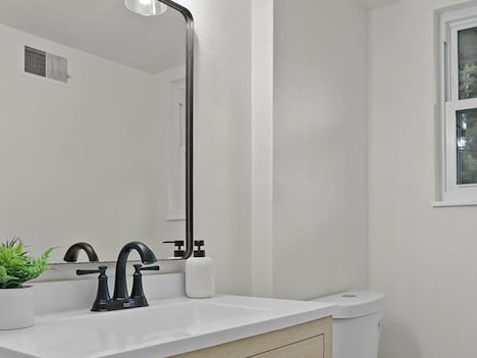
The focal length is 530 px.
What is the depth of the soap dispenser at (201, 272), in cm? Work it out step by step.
Edges: (199, 239), (199, 299)
Actual size ≈ 18.8 cm
Apparent size = 299 - 239 = 60 px
Distance from the camera = focal length * actual size / apparent size = 530 * 18.8 / 60 = 166.1 cm
